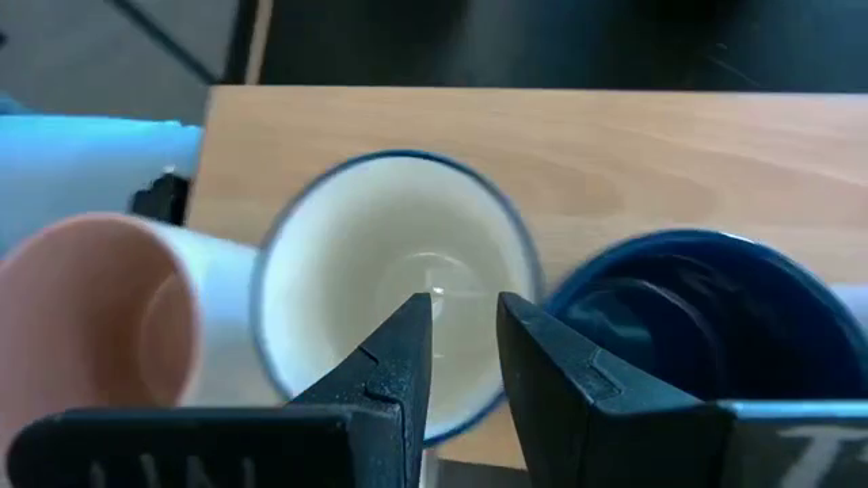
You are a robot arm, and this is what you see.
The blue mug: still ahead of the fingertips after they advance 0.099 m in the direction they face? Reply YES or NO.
NO
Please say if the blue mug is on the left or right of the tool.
Should be right.
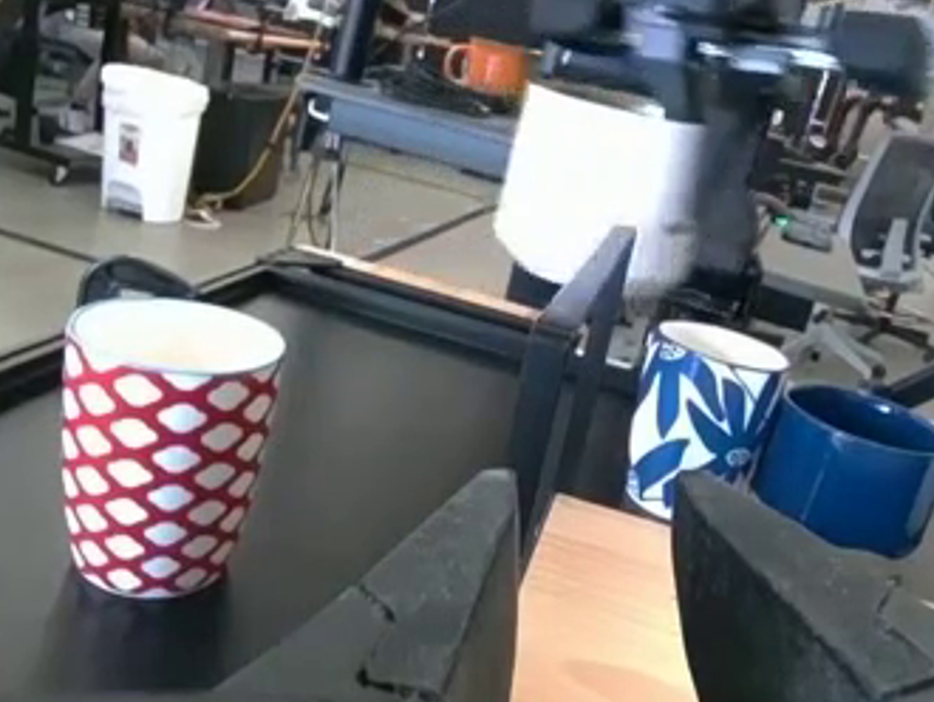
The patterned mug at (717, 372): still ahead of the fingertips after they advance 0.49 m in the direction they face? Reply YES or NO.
NO
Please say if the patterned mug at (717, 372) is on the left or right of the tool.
Should be right.
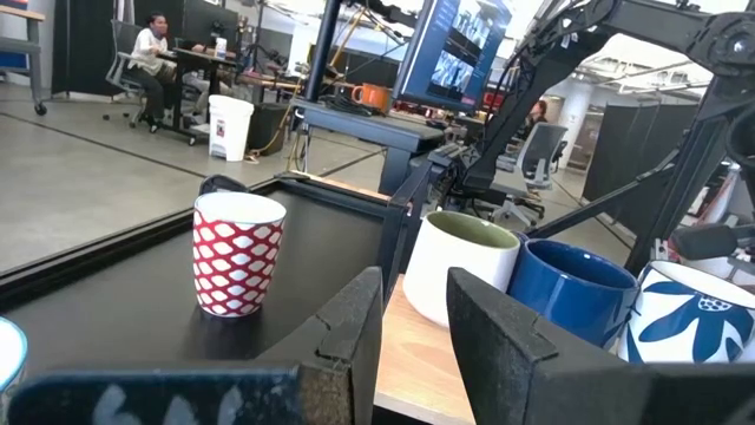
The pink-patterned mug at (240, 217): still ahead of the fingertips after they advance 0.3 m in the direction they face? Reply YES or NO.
NO
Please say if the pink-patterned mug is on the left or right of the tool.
Should be left.
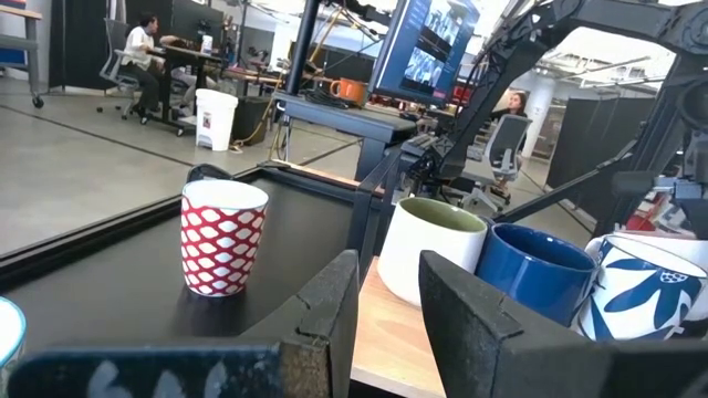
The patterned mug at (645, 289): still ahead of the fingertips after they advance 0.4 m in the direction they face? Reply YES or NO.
NO
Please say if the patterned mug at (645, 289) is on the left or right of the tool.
Should be right.
